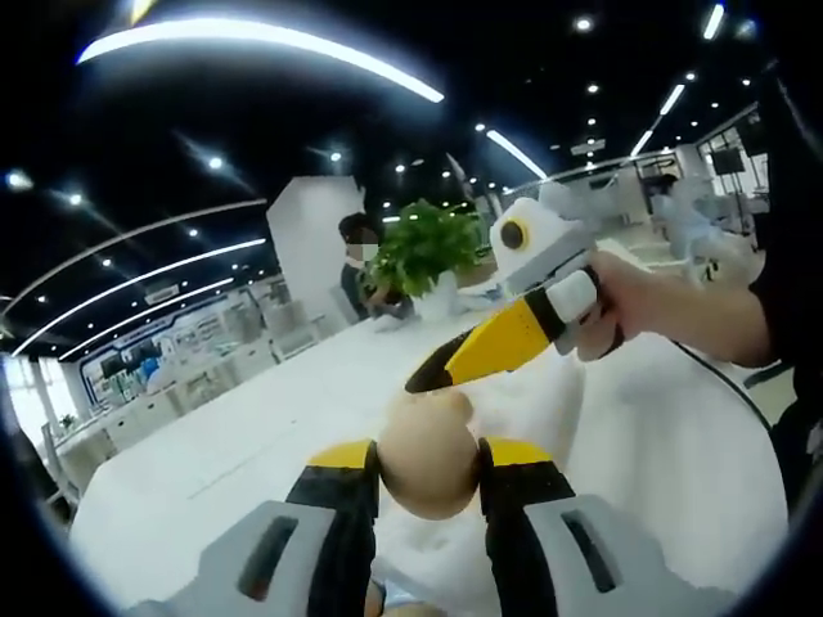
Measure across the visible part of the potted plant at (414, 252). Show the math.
Actual span ~ 23.2 cm
Edge pixels: (384, 238), (459, 273)
Apparent span = sqrt((459 - 384)**2 + (273 - 238)**2) = 83 px
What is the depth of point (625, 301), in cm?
17.4
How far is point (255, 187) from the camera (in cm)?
302.9
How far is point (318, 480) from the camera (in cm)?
7.2
